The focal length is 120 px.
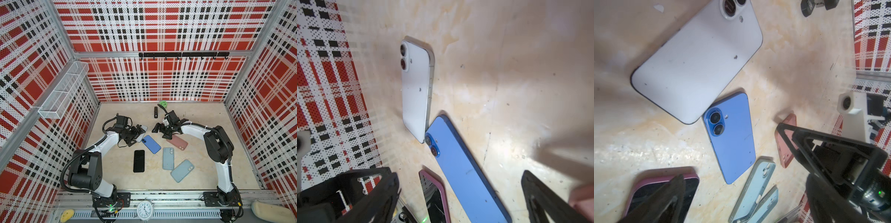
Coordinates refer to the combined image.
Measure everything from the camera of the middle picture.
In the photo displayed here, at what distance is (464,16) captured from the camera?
0.110 meters

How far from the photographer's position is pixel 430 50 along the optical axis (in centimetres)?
15.4

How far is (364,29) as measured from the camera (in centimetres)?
30.2

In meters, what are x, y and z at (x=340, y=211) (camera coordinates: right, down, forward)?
(-0.153, 0.138, 0.206)

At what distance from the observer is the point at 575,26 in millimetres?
61

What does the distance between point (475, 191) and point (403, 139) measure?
0.209m

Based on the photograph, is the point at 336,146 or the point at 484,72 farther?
the point at 336,146

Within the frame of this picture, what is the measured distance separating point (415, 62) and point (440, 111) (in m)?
0.071

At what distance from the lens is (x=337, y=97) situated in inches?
19.53

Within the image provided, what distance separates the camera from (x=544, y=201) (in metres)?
0.066

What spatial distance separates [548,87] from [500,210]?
0.129 m

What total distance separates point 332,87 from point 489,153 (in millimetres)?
578

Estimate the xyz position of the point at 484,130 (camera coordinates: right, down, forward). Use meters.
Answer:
(0.041, 0.018, 0.127)

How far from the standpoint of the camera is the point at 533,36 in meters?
0.077

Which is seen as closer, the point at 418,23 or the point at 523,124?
the point at 523,124

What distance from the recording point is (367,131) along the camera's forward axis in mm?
573

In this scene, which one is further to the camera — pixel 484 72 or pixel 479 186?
pixel 479 186
